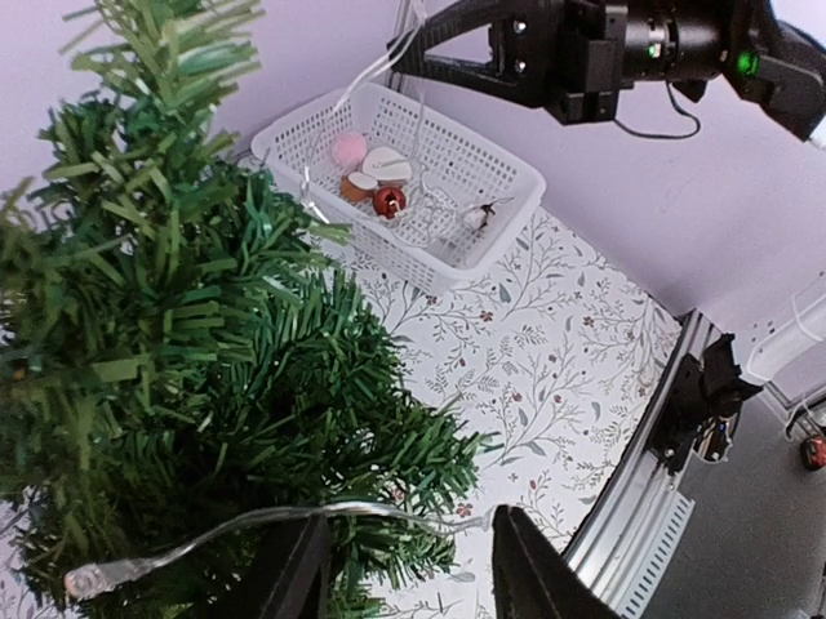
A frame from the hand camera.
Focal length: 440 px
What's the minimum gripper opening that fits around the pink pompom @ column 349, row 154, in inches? Close to 2.1 in.
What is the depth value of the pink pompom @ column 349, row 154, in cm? About 64.4 cm.
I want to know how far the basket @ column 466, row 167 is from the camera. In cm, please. The basket @ column 466, row 167 sits about 65.0 cm away.
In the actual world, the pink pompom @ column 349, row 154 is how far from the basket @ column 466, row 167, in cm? ~18.1 cm
